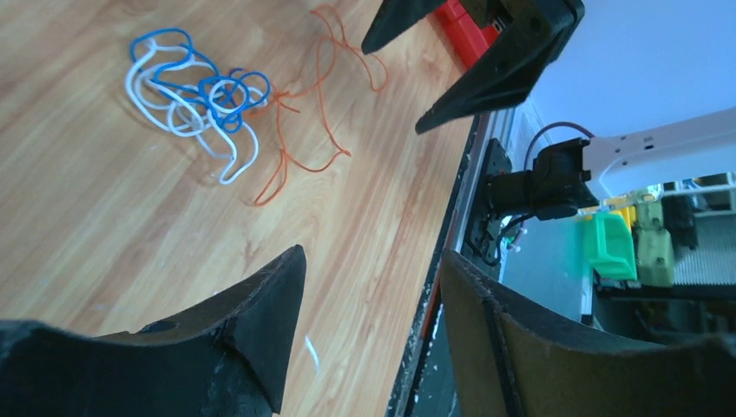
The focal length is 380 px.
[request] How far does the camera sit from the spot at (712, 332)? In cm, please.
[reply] 403.0 cm
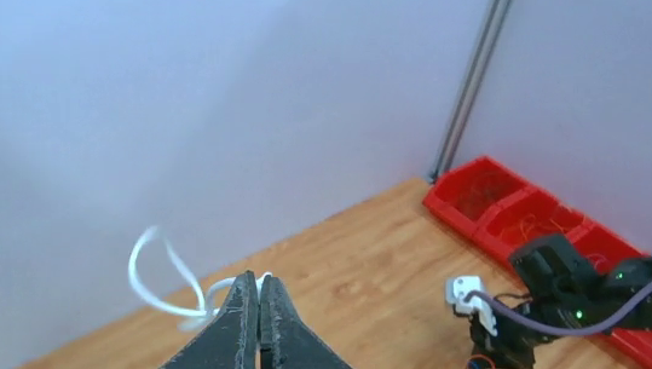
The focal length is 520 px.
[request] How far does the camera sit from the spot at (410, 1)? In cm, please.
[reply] 84.4 cm
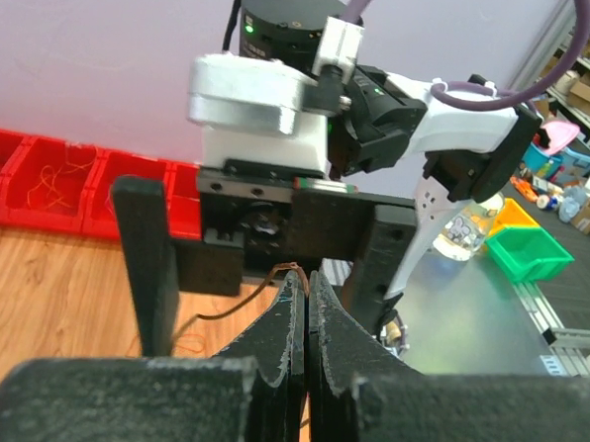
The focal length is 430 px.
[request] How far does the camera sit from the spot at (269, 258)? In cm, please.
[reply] 24.5 cm
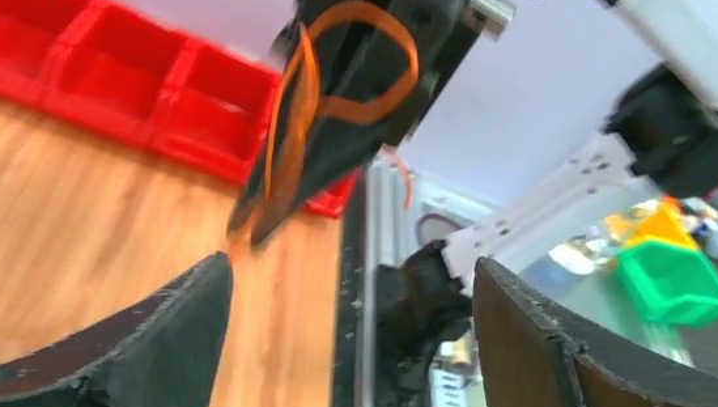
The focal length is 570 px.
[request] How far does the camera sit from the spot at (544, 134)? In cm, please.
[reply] 84.1 cm
